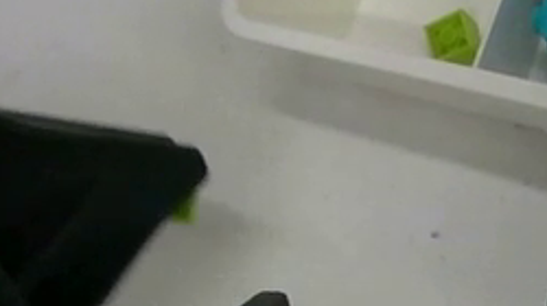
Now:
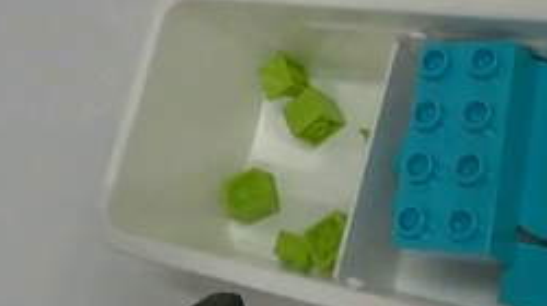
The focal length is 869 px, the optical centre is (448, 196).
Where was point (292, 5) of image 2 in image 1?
out of view
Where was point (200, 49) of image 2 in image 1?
out of view
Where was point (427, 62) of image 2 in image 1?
out of view
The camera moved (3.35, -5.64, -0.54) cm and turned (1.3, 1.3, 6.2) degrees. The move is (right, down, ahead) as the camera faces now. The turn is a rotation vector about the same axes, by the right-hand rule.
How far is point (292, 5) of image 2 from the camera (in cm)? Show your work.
Same point in image 1: out of view, so can't triangulate
Depth by eye ≈ 28.3 cm
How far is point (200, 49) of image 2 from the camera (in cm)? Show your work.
Same point in image 1: out of view, so can't triangulate
Depth by eye ≈ 32.1 cm
